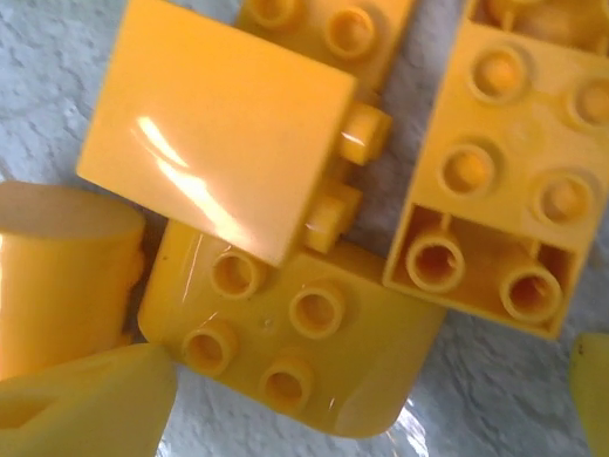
To get to the smooth-faced brick at x=217, y=121, what vertical direction in the photo does the stud-up square brick at x=281, y=338 need to move in? up
Which way — right or left — should the gripper move to line up with the long upturned brick at x=533, y=127? right
Compared with the smooth-faced brick at x=217, y=121, which side is the long upturned brick at x=533, y=127 on in the image, left or right? right
Which is it in the photo: is the stud-up square brick at x=281, y=338 to the left or to the right of the long upturned brick at x=533, y=127? left
Which vertical direction in the frame moves the gripper toward the long upturned brick at x=533, y=127? up
